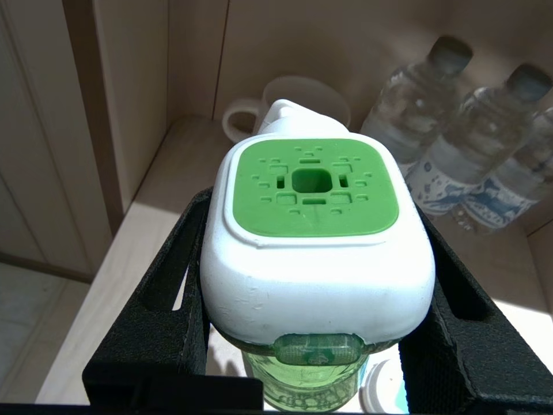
**Depth estimate for the point at x=360, y=299, please. Roughly is fine. Reply in plain English.**
About 71 millimeters.

**Given 100 millimeters, is the point at x=142, y=56 nearer the camera than that?**
No.

**Roughly how far is the point at x=360, y=299 from the point at x=118, y=300 in the actual scene? Roughly is fine. Reply in plain English.**
Roughly 283 millimeters.

**Given the point at x=190, y=75 and the point at x=533, y=113, return the one closer to the camera. Reply in plain English.**
I'd say the point at x=533, y=113.

